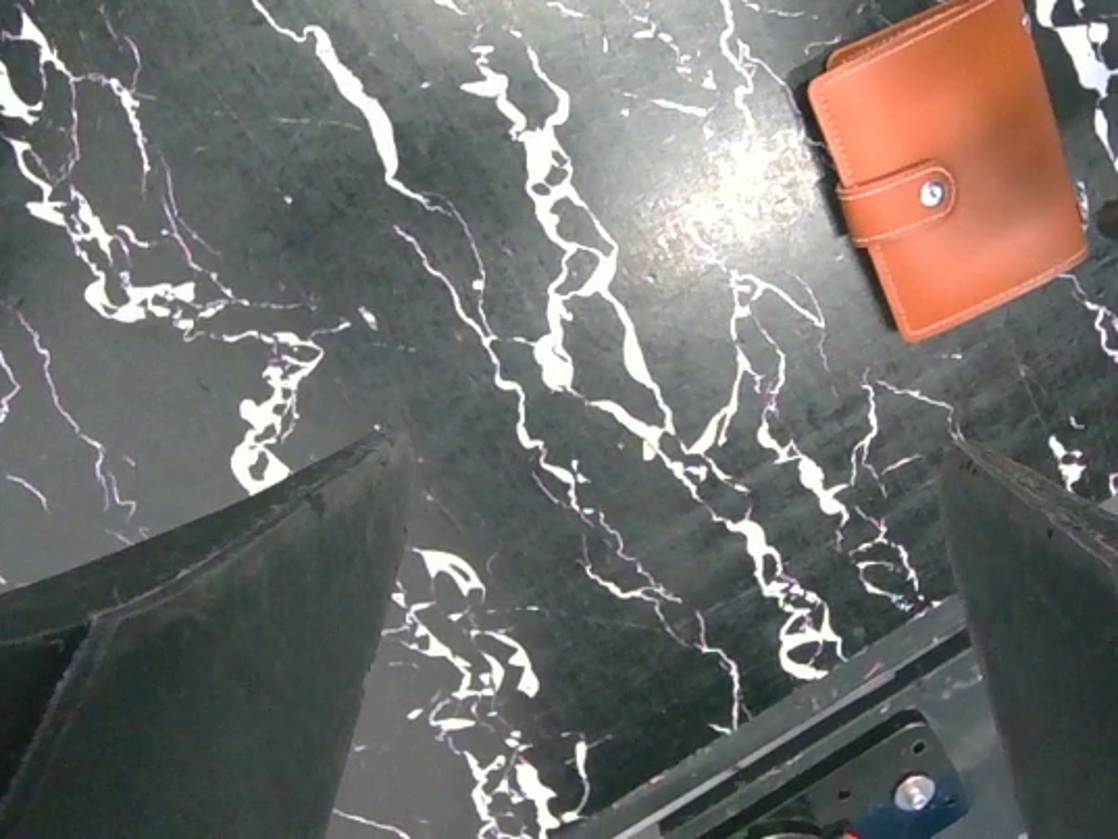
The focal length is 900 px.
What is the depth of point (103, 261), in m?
0.27
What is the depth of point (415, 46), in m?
0.27
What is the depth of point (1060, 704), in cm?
10.3
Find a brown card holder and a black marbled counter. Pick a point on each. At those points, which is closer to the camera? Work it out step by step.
Brown card holder: at (944, 157), depth ≈ 30.5 cm
Black marbled counter: at (236, 153), depth ≈ 27.2 cm
Compare the depths: 27.2 < 30.5
Answer: black marbled counter
